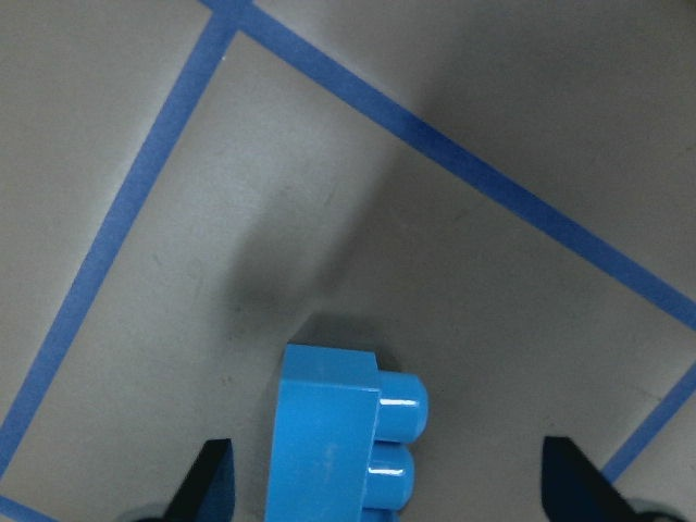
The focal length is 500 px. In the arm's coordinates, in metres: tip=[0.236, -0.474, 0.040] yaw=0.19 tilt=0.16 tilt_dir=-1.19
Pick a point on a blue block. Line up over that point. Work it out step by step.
Blue block: at (346, 413)
Spot straight below the gripper: (383, 405)
Offset right in the picture ≈ -0.014 m
Offset up in the picture ≈ 0.002 m
Picture right, in the arm's axes = (cos(yaw), sin(yaw)) = (cos(0.19), sin(0.19)) = (0.982, 0.189)
Picture up, in the arm's axes = (-sin(yaw), cos(yaw)) = (-0.189, 0.982)
Move = offset right × picture right + offset up × picture up = -0.014 × (0.982, 0.189) + 0.002 × (-0.189, 0.982) = (-0.014, -0.001) m
Goal = tip + move = (0.236, -0.474) + (-0.014, -0.001) = (0.222, -0.475) m
Length of the move = √((-0.014)² + (-0.001)²) = 0.014 m
Lined up before the move (within 0.02 m)? 0.014 < 0.02, so yes
